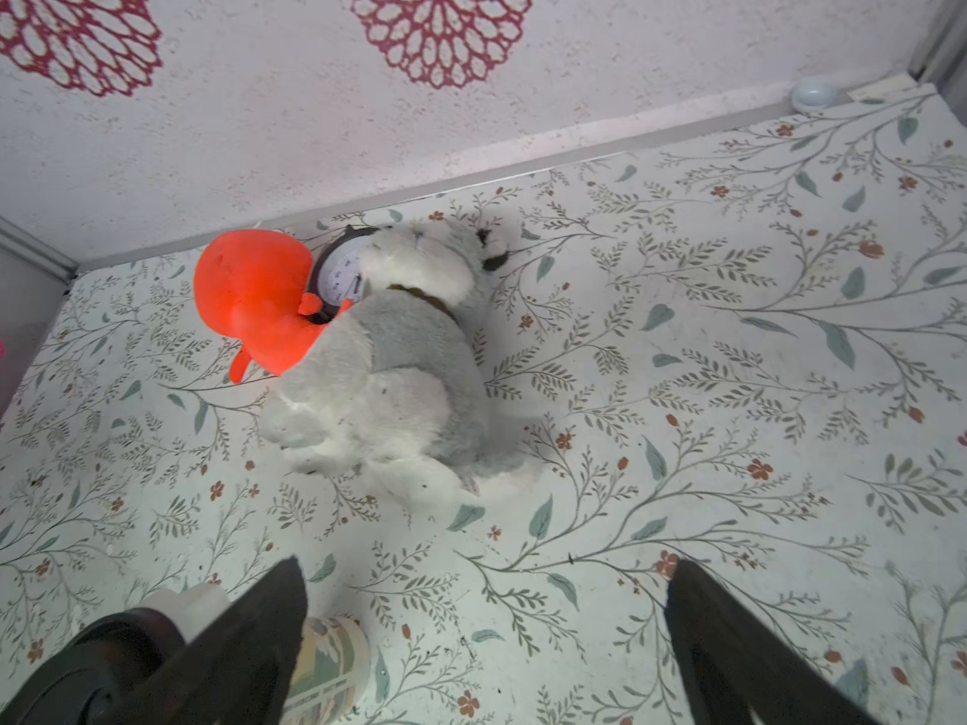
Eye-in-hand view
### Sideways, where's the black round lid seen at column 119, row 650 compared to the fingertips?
6.5 inches to the left

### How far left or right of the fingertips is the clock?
6.7 inches to the left

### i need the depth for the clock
17.7 inches

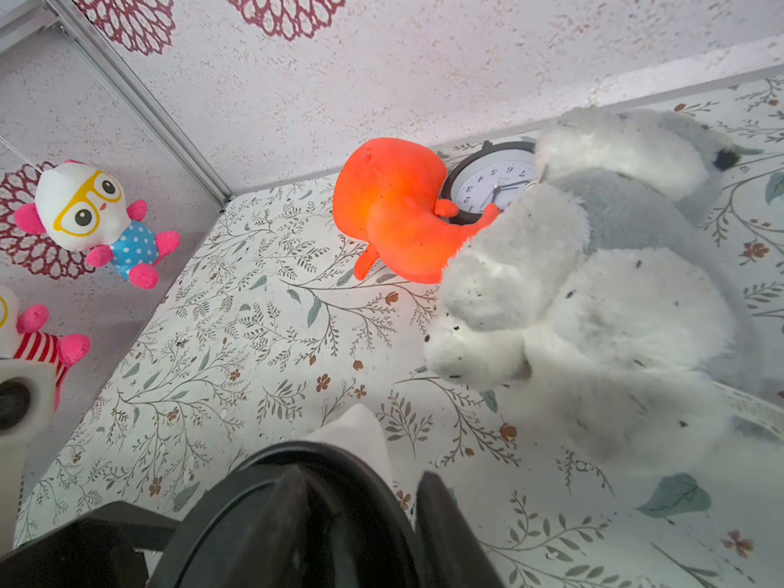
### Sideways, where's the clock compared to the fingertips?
5.3 inches to the right

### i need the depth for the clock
14.9 inches

